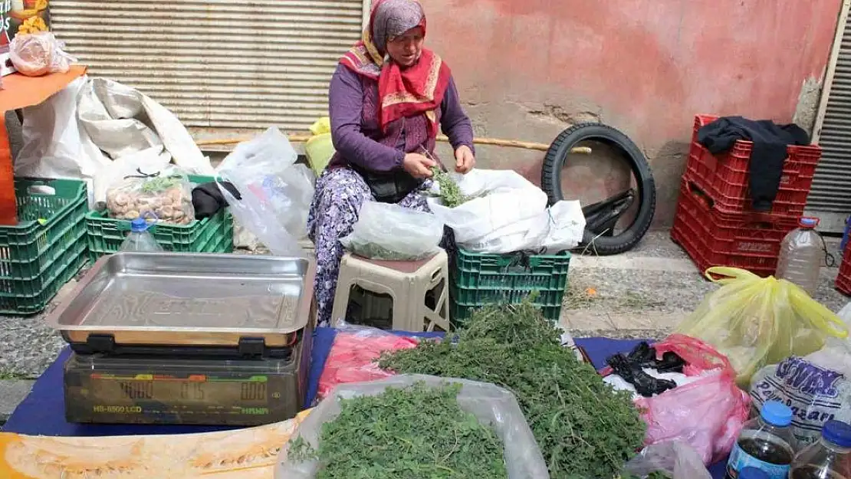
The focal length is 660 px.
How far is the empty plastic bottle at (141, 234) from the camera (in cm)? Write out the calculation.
Edges: (119, 249), (163, 249)
Actual span ≈ 20.1 cm
Span in the image = 163 − 119 = 44 px
Depth = focal length × actual span / span in the image = 660 × 20.1 / 44 = 301.5 cm
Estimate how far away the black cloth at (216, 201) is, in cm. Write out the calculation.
Edges: (192, 204), (238, 191)
Actual span ≈ 25.7 cm
Span in the image = √((238 − 192)² + (204 − 191)²) = 48 px
Depth = focal length × actual span / span in the image = 660 × 25.7 / 48 = 353.4 cm
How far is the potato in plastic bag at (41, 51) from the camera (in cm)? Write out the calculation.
Edges: (9, 58), (75, 58)
Actual span ≈ 34.9 cm
Span in the image = 75 − 9 = 66 px
Depth = focal length × actual span / span in the image = 660 × 34.9 / 66 = 349.0 cm
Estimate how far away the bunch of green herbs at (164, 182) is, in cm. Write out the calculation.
Edges: (141, 186), (188, 182)
Actual span ≈ 24.4 cm
Span in the image = √((188 − 141)² + (186 − 182)²) = 47 px
Depth = focal length × actual span / span in the image = 660 × 24.4 / 47 = 342.6 cm
